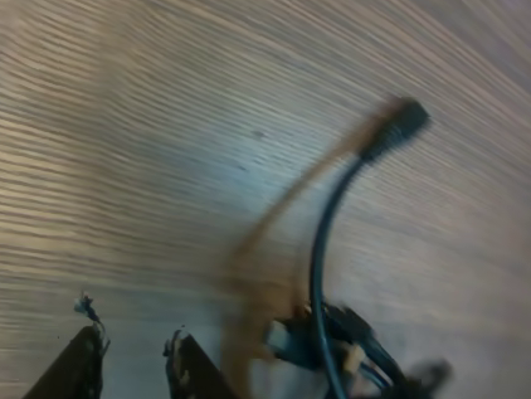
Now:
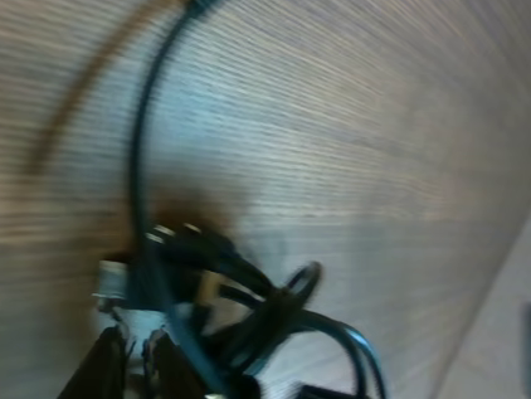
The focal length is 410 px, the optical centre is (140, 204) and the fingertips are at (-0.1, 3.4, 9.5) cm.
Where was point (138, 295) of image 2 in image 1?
[299, 352]
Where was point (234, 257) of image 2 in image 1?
[373, 341]
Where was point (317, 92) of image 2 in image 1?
[446, 213]
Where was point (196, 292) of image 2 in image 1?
[345, 362]
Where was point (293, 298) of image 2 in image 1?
[422, 388]
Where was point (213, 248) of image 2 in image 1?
[359, 329]
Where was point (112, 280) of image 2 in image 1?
[277, 336]
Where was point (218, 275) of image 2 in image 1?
[360, 352]
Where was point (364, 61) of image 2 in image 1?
[489, 191]
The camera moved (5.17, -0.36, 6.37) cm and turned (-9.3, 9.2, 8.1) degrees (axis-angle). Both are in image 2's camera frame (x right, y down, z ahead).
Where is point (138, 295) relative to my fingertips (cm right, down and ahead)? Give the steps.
Same point in image 1: (299, 352)
Lens distortion: small
With the camera's turn undone = (299, 352) rotated by (9.3, -9.2, -8.1) degrees = (236, 258)
Parallax in x = 236 - 138 = 98 px
Pixels from centre = 236 - 140 = 96 px
Depth = (focal length × move right - pixels from centre × move ahead) / parallax = (410 × 5.17 - 96 × 6.37) / 98 = (2119.7 - 611.52) / 98 = 1508.18 / 98 = 15.4 cm
Right of the camera = (x - centre x) × depth / focal length = (138 - 140) × 15.4 / 410 = -0.1 cm
Down from the camera = (y - centre y) × depth / focal length = (295 - 204) × 15.4 / 410 = 3.4 cm
From the fingertips = (right, down, depth) - fingertips = (-0.1, 3.4, 15.4) - (-0.1, 3.4, 9.5) = (0.0, 0.0, 5.9) cm
Between the fingers? no
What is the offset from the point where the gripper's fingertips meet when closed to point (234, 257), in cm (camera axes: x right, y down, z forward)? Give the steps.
Same point in image 1: (373, 341)
Lens distortion: small
With the camera's turn undone = (373, 341) rotated by (9.3, -9.2, -8.1) degrees = (297, 237)
Parallax in x = 297 - 234 = 63 px
Pixels from centre = 297 - 140 = 157 px
Depth = (focal length × move right - pixels from centre × move ahead) / parallax = (410 × 5.17 - 157 × 6.37) / 63 = (2119.7 - 1000.09) / 63 = 1119.61 / 63 = 17.8 cm
Right of the camera = (x - centre x) × depth / focal length = (234 - 140) × 17.8 / 410 = 4.1 cm
Down from the camera = (y - centre y) × depth / focal length = (257 - 204) × 17.8 / 410 = 2.3 cm
From the fingertips = (right, down, depth) - fingertips = (4.1, 2.3, 17.8) - (-0.1, 3.4, 9.5) = (4.2, -1.1, 8.3) cm
Between the fingers? no
